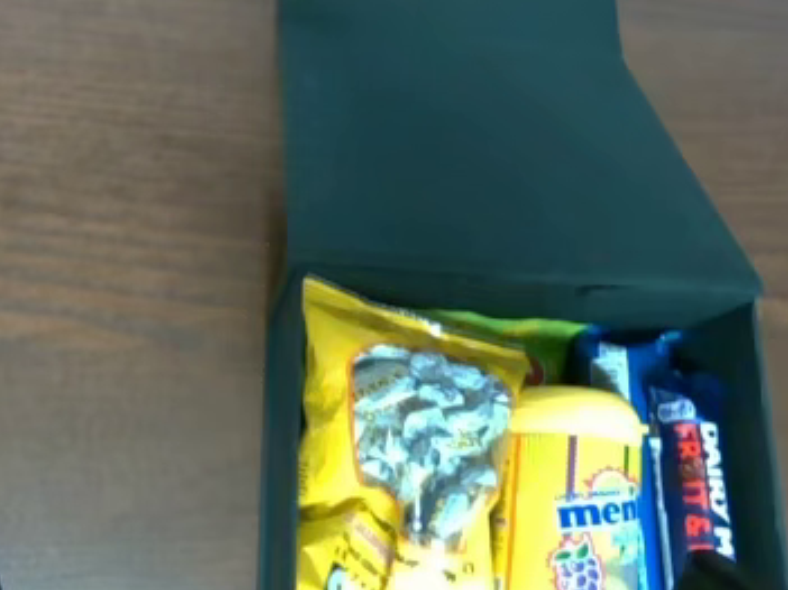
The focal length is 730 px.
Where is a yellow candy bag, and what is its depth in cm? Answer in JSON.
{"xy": [409, 386], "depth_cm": 27.0}
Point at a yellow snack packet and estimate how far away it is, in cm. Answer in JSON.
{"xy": [564, 517], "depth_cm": 27.2}
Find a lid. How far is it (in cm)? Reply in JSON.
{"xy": [486, 160], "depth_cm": 32.4}
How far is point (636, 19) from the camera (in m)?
0.430
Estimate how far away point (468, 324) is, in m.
0.316
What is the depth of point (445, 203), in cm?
29.9
